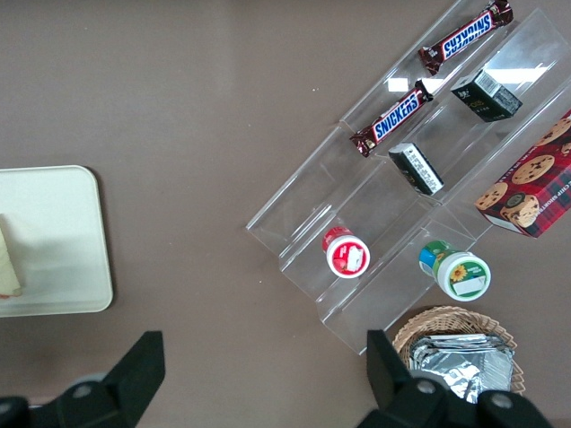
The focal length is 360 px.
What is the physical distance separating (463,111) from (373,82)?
15.0 cm

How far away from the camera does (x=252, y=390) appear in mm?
663

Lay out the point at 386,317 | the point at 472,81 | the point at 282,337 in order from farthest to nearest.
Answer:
the point at 282,337 → the point at 386,317 → the point at 472,81

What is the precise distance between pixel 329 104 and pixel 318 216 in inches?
7.25

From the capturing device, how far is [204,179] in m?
0.601

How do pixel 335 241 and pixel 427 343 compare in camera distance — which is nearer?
pixel 335 241

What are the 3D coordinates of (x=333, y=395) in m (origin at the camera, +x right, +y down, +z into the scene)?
(0.088, 0.334, 0.660)

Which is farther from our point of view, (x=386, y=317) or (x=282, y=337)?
(x=282, y=337)

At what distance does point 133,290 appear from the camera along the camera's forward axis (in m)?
0.637

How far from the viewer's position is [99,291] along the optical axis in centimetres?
63.7

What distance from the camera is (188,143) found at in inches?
23.25

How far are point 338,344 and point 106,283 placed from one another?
16.68 inches

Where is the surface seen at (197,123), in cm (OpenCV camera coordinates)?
(-14.3, -14.9, 58.5)

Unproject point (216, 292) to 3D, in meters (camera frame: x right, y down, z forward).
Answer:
(-0.121, 0.138, 0.632)

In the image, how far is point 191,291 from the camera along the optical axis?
2.081 ft

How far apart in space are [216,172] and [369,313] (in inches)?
13.17

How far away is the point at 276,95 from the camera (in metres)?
0.573

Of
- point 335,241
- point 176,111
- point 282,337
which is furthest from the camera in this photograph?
point 282,337

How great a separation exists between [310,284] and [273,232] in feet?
0.355

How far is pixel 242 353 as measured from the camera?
2.132 ft

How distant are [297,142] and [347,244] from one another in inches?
9.78

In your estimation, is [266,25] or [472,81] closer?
[472,81]

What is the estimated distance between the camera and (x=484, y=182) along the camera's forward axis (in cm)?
56.7
